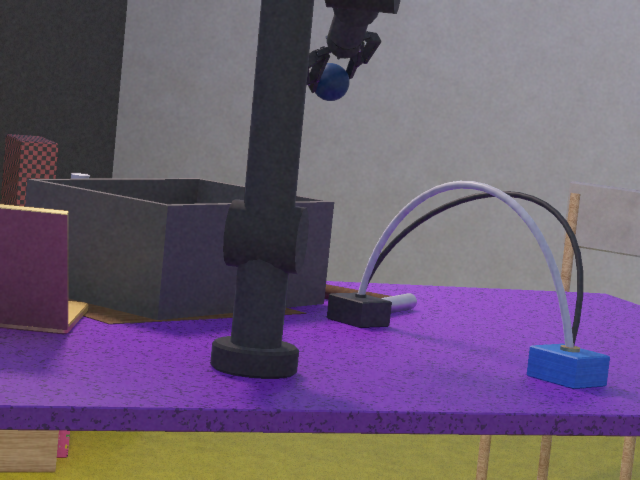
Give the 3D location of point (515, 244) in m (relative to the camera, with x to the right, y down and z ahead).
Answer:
(0.684, 0.016, 6.194)

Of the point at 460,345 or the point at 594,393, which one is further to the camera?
the point at 460,345

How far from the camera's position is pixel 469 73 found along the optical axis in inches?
246.40

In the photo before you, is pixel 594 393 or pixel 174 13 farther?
pixel 174 13

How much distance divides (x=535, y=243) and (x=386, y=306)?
3466 mm

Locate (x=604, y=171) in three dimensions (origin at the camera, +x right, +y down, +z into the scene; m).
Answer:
(0.965, -0.232, 6.004)

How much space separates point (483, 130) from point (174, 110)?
135.7 centimetres

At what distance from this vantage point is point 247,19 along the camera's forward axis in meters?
6.749

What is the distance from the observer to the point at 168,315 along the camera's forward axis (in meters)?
2.617

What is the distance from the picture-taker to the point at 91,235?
8.786 ft

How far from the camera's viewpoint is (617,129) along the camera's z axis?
597.2 cm

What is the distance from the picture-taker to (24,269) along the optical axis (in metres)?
2.351

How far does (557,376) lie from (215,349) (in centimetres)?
48.2

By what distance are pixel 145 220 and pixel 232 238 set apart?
390mm

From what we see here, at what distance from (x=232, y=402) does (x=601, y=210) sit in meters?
2.724

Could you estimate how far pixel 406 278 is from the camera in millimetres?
6432

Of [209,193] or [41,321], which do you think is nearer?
[41,321]

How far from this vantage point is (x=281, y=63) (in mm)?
2217

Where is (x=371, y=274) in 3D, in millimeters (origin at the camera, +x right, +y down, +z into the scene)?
(80, 54, 2756)

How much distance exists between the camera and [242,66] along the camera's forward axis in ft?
22.216

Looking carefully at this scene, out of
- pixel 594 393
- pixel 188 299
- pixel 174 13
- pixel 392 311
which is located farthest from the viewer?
pixel 174 13

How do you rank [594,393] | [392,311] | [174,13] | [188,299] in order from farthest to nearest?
[174,13]
[392,311]
[188,299]
[594,393]

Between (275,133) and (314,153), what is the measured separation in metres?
4.391
